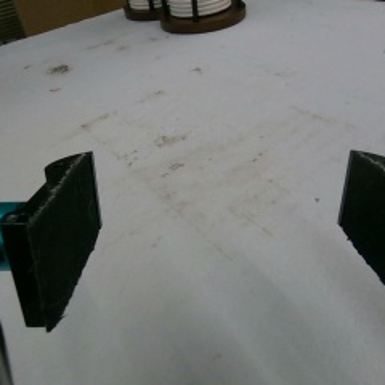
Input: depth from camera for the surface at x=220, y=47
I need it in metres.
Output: Approximately 0.355m.
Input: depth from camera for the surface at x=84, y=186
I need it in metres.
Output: Approximately 0.101m.
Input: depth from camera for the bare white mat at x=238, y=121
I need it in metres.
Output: Approximately 0.243m.
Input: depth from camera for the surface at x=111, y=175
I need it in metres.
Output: Approximately 0.215m.
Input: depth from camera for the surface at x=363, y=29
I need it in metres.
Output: Approximately 0.341m.
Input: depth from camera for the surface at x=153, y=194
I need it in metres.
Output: Approximately 0.196m.
